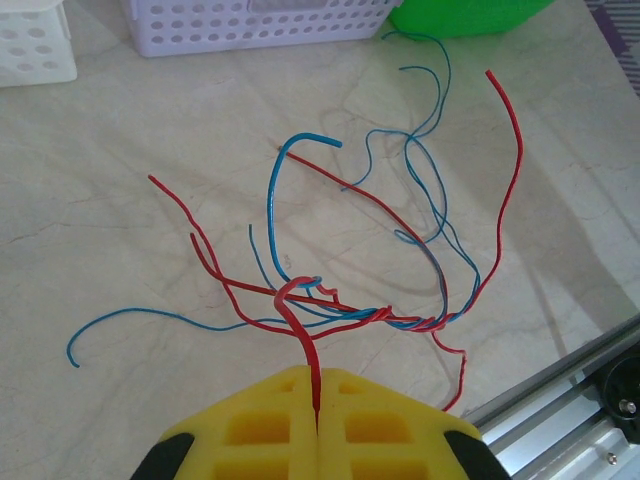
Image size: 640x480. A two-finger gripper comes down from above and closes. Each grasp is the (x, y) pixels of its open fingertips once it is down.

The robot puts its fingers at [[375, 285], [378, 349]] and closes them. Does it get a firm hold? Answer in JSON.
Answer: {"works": true}

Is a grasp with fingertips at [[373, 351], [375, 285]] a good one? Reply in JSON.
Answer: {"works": true}

